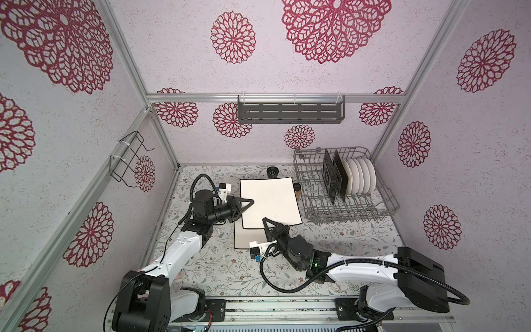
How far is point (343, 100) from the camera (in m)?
0.924
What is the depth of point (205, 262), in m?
0.867
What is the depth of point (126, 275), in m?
0.426
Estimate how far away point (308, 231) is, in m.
0.963
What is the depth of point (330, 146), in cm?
120.1
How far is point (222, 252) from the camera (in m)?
0.898
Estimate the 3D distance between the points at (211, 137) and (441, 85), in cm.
103.6
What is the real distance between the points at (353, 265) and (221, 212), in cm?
42.8
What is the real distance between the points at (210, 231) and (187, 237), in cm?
9.1
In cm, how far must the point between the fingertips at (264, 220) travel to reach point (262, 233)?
5.3
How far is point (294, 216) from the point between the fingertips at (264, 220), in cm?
11.0
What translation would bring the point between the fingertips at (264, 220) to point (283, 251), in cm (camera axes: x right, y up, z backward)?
6.0, -8.1, 10.2
